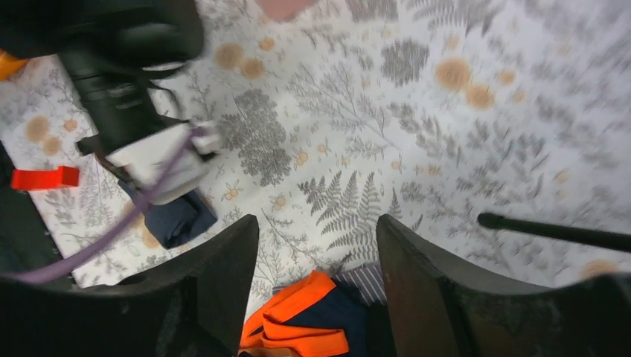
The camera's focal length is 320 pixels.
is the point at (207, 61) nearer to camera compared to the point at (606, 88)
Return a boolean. False
